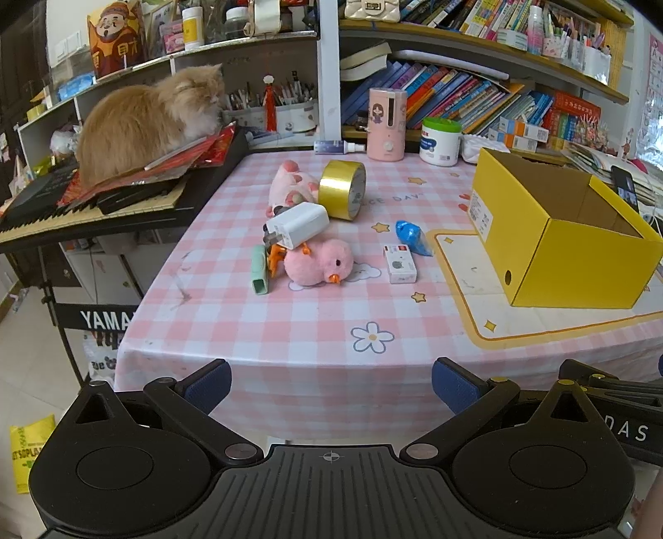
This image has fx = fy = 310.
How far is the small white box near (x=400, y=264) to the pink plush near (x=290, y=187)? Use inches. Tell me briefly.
Looks like 6.9in.
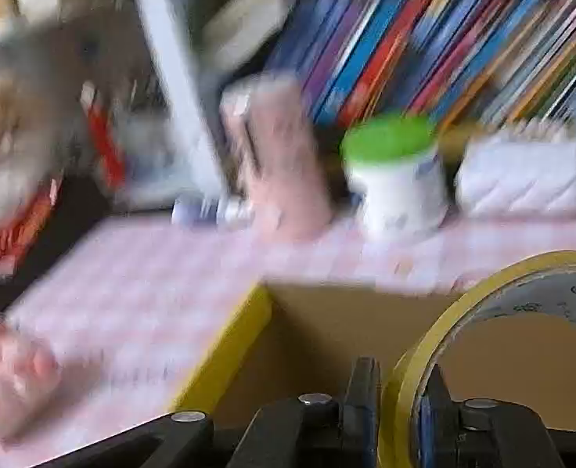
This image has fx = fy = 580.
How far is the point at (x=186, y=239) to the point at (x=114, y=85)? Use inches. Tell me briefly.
Looks like 17.4in.
